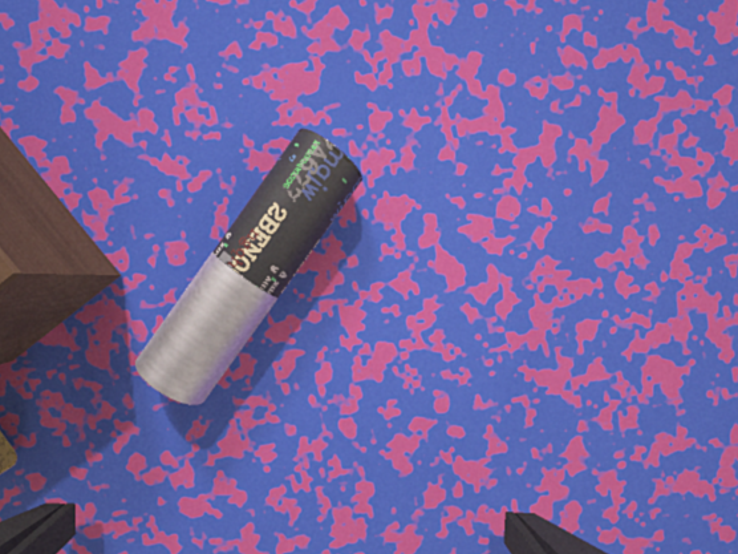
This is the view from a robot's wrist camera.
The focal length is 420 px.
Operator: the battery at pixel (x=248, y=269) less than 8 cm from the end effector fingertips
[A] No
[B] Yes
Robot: B
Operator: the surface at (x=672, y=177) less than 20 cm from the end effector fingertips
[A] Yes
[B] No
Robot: A
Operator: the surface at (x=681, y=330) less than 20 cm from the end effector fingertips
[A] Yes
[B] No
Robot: A
